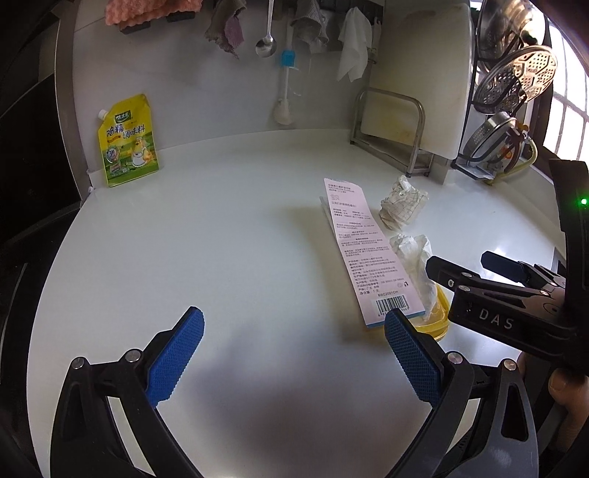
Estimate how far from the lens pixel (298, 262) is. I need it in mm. 225 mm, roughly.
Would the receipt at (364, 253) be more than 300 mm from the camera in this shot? No.
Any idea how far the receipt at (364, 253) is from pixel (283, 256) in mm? Approximately 81 mm.
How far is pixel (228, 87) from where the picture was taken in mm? About 370 mm from the camera.
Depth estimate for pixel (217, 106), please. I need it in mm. 390 mm, roughly.
